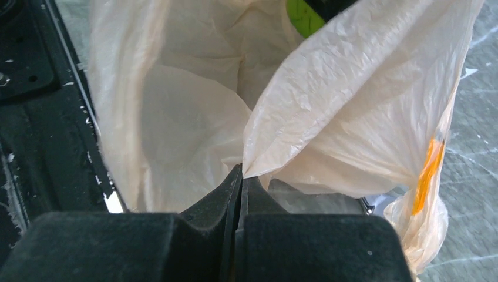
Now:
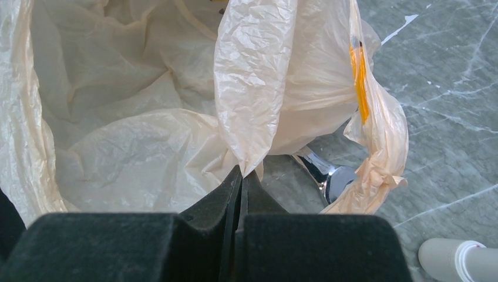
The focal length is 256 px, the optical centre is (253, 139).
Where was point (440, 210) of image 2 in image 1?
[472, 261]
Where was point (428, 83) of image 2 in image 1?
[478, 136]
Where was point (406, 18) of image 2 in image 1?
[467, 70]
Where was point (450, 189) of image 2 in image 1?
[484, 243]
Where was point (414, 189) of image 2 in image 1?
[451, 235]
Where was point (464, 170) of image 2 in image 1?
out of view
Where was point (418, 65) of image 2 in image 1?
[471, 117]
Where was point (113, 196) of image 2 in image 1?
[170, 172]
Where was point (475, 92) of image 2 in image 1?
out of view
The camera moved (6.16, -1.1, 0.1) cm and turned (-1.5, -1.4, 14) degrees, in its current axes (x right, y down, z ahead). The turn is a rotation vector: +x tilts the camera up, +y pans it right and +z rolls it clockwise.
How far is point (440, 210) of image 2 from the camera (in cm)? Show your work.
In image 1: (472, 261)
Lens distortion: small
Corrected for the turn = (472, 261) rotated by (1.5, 1.4, -14) degrees = (504, 198)
Disparity in x = 504 - 440 = 64 px
Pixels from centre = 504 - 253 = 251 px
Depth = (focal length · move right - pixels from centre · move ahead) / disparity = (256 · 6.16 - 251 · 0.1) / 64 = (1576.96 - 25.1) / 64 = 1551.86 / 64 = 24.2 cm
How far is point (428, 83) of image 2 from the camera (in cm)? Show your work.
In image 1: (478, 136)
Lens distortion: small
Corrected for the turn = (478, 136) rotated by (1.5, 1.4, -14) degrees = (482, 73)
Disparity in x = 482 - 428 = 54 px
Pixels from centre = 482 - 253 = 229 px
Depth = (focal length · move right - pixels from centre · move ahead) / disparity = (256 · 6.16 - 229 · 0.1) / 54 = (1576.96 - 22.9) / 54 = 1554.06 / 54 = 28.8 cm
